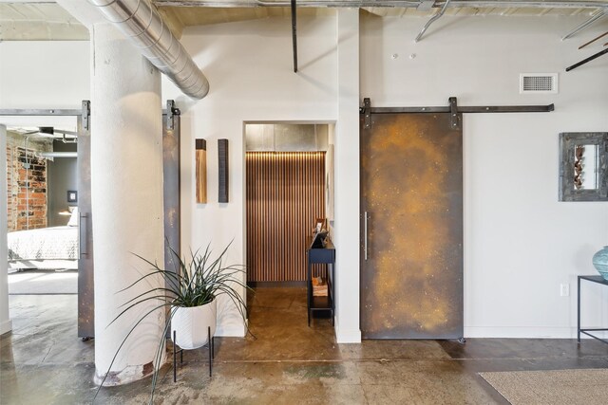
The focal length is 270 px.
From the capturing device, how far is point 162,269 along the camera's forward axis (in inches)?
90.0

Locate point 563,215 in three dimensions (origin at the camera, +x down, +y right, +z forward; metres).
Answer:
(0.13, 2.63, 2.71)

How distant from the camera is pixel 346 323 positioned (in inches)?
104

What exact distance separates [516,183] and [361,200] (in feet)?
5.19

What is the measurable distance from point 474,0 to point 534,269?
101 inches

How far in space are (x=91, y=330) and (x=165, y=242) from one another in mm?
1145

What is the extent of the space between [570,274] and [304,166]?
3.43 m

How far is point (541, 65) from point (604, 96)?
70 cm

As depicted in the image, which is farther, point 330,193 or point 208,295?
point 330,193

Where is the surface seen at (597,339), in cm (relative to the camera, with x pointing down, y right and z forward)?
(128, 275, 250)

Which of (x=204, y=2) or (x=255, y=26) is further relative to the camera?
(x=255, y=26)

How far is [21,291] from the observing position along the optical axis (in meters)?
4.03

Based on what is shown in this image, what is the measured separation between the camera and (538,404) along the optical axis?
180 centimetres

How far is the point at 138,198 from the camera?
6.84 ft

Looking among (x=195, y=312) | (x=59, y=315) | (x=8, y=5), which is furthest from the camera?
(x=59, y=315)

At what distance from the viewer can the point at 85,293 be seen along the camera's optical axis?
2.71 metres

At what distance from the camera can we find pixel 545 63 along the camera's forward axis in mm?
2707

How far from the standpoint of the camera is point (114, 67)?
6.64ft

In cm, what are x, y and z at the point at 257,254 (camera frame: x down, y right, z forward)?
(85, -75, 436)

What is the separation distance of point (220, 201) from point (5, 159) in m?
2.44

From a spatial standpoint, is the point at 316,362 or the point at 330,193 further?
the point at 330,193

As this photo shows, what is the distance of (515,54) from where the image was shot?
271 cm

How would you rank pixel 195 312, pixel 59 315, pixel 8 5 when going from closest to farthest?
pixel 195 312 < pixel 8 5 < pixel 59 315
